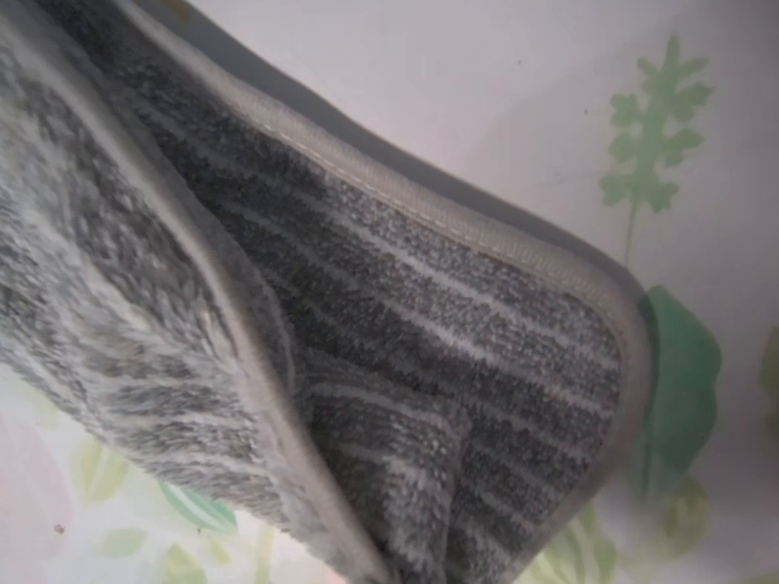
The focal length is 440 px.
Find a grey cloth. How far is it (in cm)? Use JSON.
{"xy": [7, 184], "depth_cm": 10.9}
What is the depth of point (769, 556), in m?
0.120
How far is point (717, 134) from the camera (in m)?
0.103
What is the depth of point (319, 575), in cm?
14.8
